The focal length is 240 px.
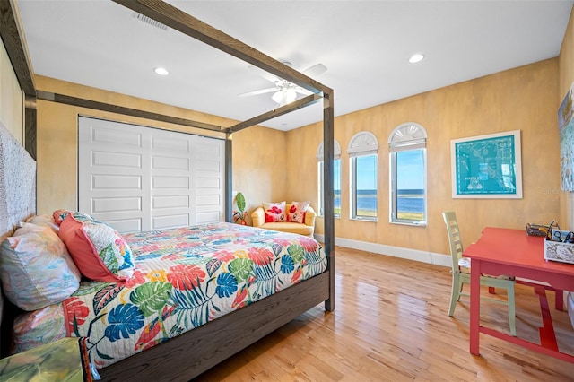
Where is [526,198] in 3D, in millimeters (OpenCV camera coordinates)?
(3002, 95, 2969)

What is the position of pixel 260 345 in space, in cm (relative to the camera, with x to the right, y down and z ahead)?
(-21, 123, 188)

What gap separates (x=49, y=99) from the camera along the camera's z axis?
2.39m

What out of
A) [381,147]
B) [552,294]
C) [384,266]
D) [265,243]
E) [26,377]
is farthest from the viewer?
[381,147]

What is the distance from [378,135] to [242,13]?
3120 mm

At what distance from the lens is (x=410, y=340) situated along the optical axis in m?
1.88

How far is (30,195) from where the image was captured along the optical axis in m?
2.09

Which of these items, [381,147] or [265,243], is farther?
[381,147]

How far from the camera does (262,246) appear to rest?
198 centimetres

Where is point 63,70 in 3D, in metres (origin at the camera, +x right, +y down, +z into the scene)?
(-2.76, -1.49, 2.93)

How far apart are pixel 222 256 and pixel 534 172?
12.4 feet

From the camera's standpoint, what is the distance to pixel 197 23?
140 cm

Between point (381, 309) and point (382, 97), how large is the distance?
324cm

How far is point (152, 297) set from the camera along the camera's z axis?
126 cm

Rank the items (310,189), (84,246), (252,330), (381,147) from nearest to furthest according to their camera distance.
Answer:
(84,246), (252,330), (381,147), (310,189)

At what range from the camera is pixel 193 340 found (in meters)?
1.39

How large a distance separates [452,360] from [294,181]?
461 cm

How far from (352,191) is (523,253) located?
10.4ft

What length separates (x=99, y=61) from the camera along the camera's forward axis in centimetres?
275

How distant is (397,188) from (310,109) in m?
2.16

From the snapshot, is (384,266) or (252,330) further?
(384,266)

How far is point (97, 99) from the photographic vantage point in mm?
3432

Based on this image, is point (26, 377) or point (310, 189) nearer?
point (26, 377)
